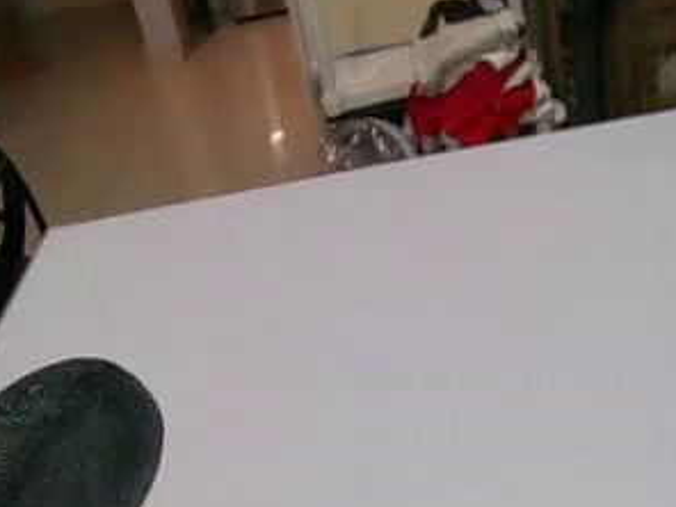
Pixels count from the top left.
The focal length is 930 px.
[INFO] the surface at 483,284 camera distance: 41.5cm
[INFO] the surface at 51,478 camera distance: 7.7cm
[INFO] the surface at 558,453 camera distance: 30.9cm
